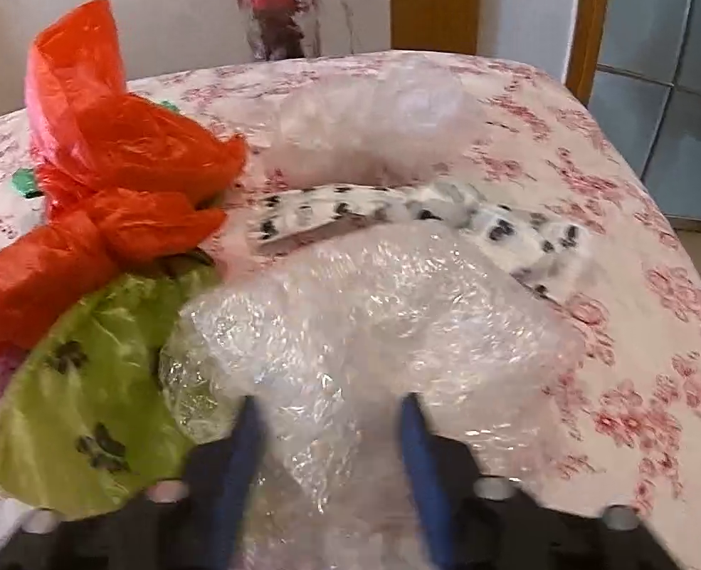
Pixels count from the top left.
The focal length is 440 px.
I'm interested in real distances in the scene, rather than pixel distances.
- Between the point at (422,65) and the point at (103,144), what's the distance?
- Roughly 0.16 metres in a straight line.
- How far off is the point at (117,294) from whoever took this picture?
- I'd estimate 0.14 metres.
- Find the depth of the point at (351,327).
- It's roughly 0.12 metres from the lens.
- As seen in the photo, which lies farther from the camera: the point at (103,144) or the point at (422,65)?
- It's the point at (422,65).
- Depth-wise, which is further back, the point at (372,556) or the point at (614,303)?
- The point at (614,303).
